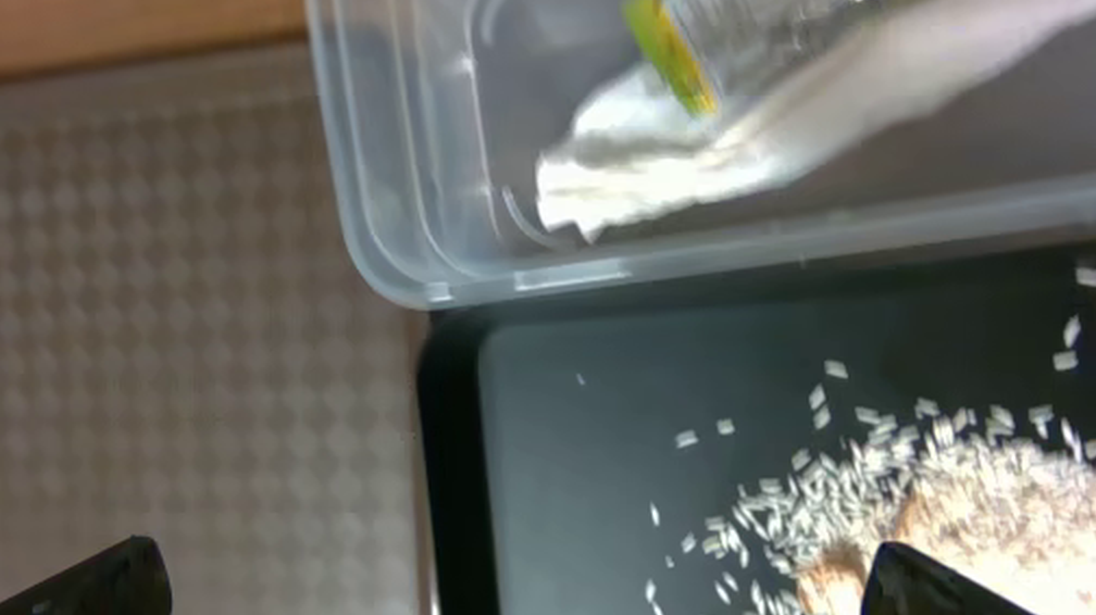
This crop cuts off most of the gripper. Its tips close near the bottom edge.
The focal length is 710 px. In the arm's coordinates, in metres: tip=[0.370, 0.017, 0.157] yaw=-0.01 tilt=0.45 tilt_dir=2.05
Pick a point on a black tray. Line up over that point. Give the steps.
Black tray: pixel (568, 381)
Spot straight below the gripper: (610, 426)
Gap right in the image: about -0.015 m
Gap up in the image: about 0.016 m
Image right, in the arm's axes = (cos(yaw), sin(yaw)) = (cos(-0.01), sin(-0.01)) = (1.000, -0.010)
Image up, in the arm's axes = (-sin(yaw), cos(yaw)) = (0.010, 1.000)
Move = gap right * image right + gap up * image up = -0.015 * (1.000, -0.010) + 0.016 * (0.010, 1.000) = (-0.015, 0.016) m
Target = tip + move = (0.370, 0.017) + (-0.015, 0.016) = (0.355, 0.033) m
Length of the move = sqrt((-0.015)^2 + 0.016^2) = 0.022 m
Lined up before the move (within 0.02 m)? 0.022 >= 0.02, so no
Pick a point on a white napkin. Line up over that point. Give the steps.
White napkin: pixel (646, 161)
Spot straight below the gripper: (610, 426)
Gap right in the image: about 0.013 m
Gap up in the image: about 0.089 m
Image right, in the arm's axes = (cos(yaw), sin(yaw)) = (cos(-0.01), sin(-0.01)) = (1.000, -0.010)
Image up, in the arm's axes = (-sin(yaw), cos(yaw)) = (0.010, 1.000)
Move = gap right * image right + gap up * image up = 0.013 * (1.000, -0.010) + 0.089 * (0.010, 1.000) = (0.014, 0.089) m
Target = tip + move = (0.370, 0.017) + (0.014, 0.089) = (0.384, 0.106) m
Length of the move = sqrt(0.014^2 + 0.089^2) = 0.090 m
Lined up before the move (within 0.02 m)? 0.090 >= 0.02, so no
